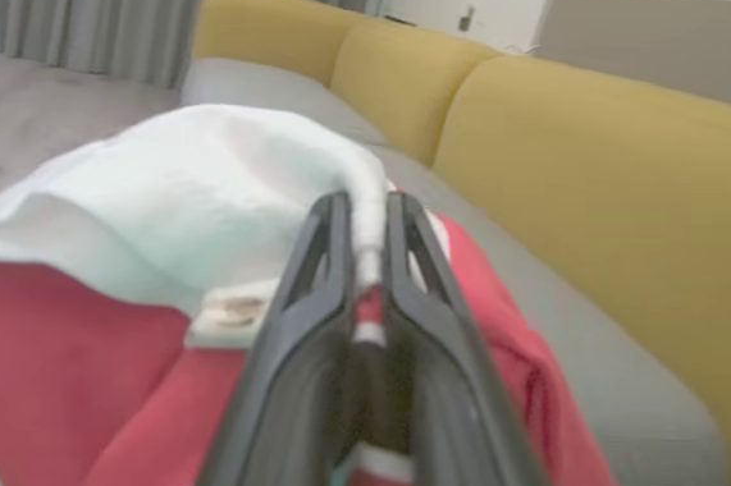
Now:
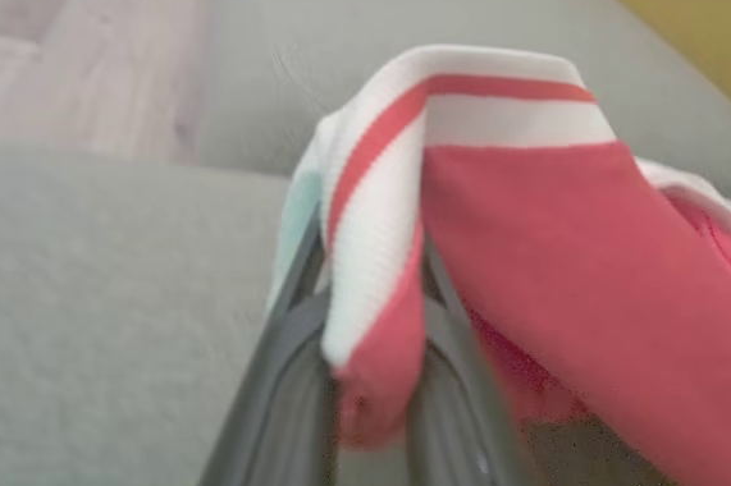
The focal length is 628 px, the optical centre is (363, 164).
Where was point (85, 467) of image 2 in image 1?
out of view
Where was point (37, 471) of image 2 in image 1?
out of view
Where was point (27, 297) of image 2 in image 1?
out of view
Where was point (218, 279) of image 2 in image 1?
out of view
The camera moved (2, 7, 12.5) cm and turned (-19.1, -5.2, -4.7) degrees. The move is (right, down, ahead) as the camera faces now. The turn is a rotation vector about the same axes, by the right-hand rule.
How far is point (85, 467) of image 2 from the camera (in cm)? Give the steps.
Match in image 1: out of view, so can't triangulate
Estimated depth ≈ 15.5 cm
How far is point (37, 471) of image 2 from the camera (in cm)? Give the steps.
Match in image 1: out of view, so can't triangulate
Estimated depth ≈ 15.1 cm
